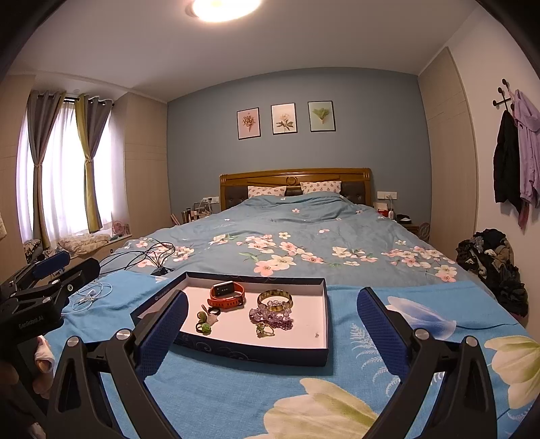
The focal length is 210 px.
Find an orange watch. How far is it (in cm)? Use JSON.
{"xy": [239, 299], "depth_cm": 34.9}
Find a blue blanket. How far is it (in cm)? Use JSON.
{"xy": [209, 395], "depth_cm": 16.7}
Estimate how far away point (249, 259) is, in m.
0.687
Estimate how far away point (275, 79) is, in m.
2.100
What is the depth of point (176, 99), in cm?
246.3
